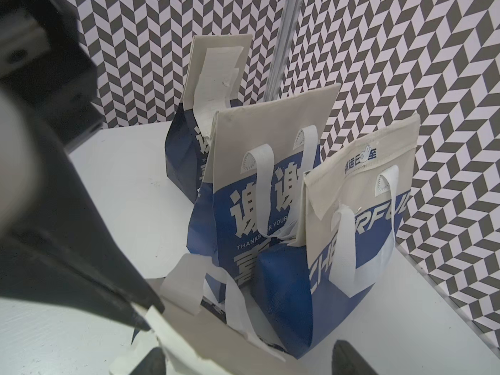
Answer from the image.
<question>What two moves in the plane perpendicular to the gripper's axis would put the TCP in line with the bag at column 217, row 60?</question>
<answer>2.3 centimeters left / 11.7 centimeters up</answer>
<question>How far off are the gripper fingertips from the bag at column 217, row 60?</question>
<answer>approx. 34.4 centimeters</answer>
